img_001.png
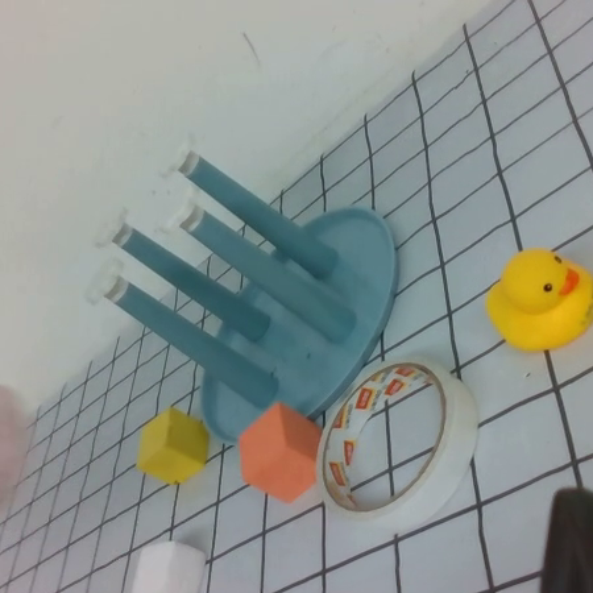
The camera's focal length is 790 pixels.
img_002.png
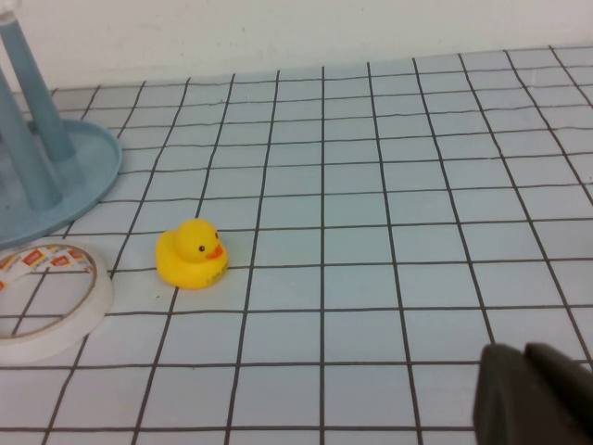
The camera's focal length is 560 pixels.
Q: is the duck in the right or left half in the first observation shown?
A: right
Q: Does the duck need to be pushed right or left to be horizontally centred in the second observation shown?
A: right
